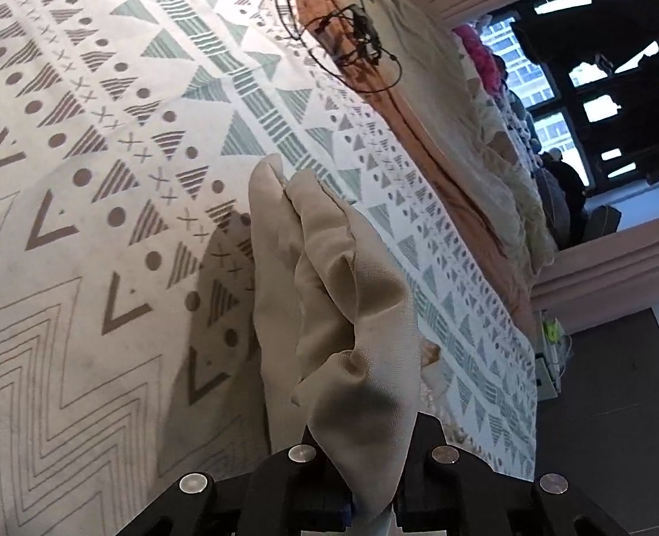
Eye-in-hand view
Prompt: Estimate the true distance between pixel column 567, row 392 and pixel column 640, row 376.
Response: Approximately 48 centimeters

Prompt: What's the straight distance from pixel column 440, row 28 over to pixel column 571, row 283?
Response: Approximately 143 centimeters

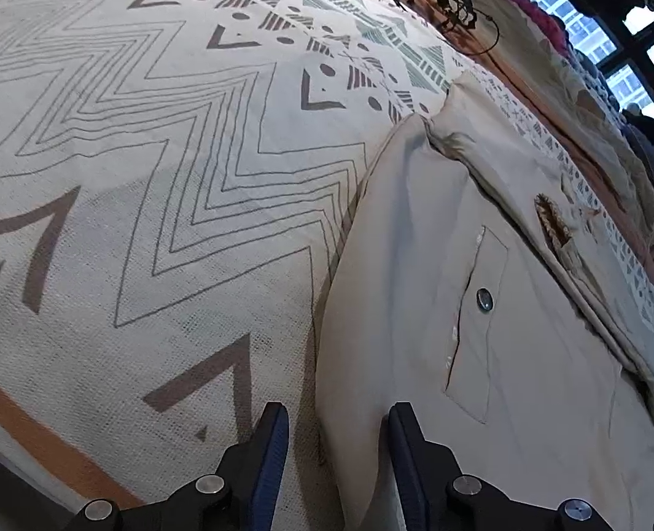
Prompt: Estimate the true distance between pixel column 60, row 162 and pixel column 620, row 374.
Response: Approximately 55 centimeters

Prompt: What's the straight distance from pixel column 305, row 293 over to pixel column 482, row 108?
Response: Approximately 47 centimeters

